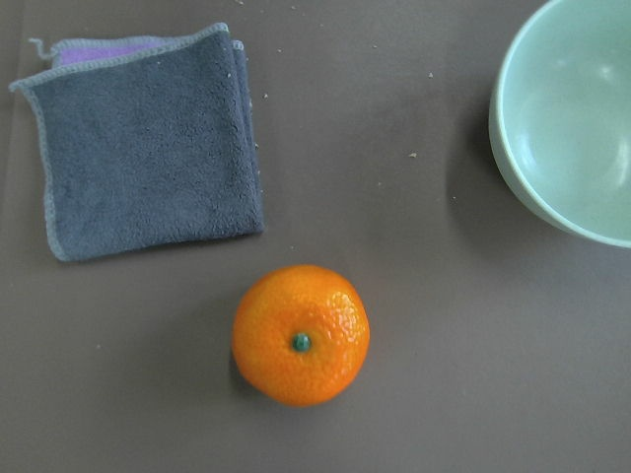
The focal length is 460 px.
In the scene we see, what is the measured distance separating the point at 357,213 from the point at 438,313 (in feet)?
0.255

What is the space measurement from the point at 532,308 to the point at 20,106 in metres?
0.341

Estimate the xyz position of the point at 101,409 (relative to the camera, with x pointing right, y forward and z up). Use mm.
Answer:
(-129, 272, -104)

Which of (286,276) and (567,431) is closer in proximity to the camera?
(286,276)

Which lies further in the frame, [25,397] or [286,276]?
[25,397]

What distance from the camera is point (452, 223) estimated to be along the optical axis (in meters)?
0.278

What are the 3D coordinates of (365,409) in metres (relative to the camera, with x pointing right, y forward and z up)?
(0.029, 0.270, -0.103)

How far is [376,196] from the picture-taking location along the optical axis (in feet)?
0.917

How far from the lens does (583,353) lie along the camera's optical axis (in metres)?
0.271

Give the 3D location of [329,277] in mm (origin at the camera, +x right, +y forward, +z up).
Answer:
(7, 237, -22)

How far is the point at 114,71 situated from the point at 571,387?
13.22 inches

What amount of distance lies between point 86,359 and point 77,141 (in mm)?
132

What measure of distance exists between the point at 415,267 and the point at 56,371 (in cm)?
22.6

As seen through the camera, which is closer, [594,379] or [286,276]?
[286,276]

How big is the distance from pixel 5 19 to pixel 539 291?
1.237 ft

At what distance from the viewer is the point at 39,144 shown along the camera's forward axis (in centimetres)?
28.1

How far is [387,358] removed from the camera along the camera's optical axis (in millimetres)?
272

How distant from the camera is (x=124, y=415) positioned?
272 mm

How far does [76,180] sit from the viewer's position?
27.5 cm

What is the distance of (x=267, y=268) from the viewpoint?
10.91 inches

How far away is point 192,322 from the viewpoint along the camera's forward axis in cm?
27.5
